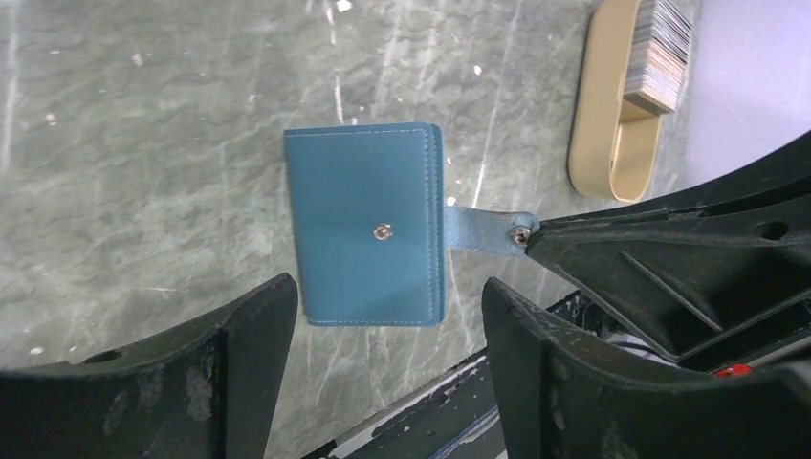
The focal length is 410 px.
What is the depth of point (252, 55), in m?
0.19
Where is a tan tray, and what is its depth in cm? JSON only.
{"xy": [615, 133], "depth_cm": 35.0}
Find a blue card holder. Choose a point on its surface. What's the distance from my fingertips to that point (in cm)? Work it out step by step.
Where the fingertips would meet: at (387, 280), depth ≈ 14.9 cm
Blue card holder: at (376, 225), depth ≈ 20.1 cm
Ahead = object depth - fingertip depth = 20.1 - 14.9 = 5.2 cm
Right of the fingertips ≈ -0.8 cm
Down from the fingertips ≈ -2.1 cm
Straight-line distance = sqrt(ahead^2 + right^2 + down^2) = sqrt(5.2^2 + (-0.8)^2 + (-2.1)^2) = 5.7 cm
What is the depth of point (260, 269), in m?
0.21
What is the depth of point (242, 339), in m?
0.10
